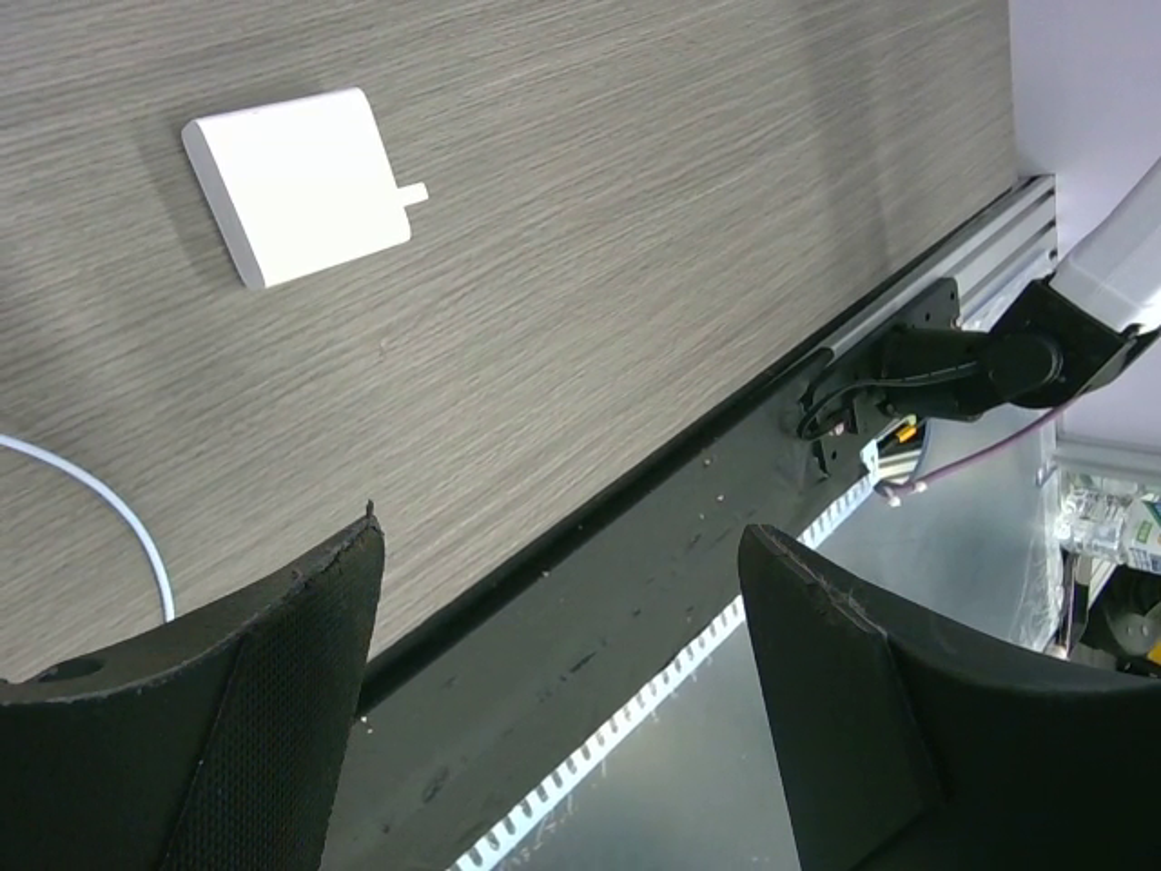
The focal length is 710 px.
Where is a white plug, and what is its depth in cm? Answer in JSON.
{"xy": [296, 176], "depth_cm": 23.0}
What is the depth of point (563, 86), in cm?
32.2
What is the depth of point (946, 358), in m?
0.467
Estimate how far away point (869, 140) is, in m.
0.474
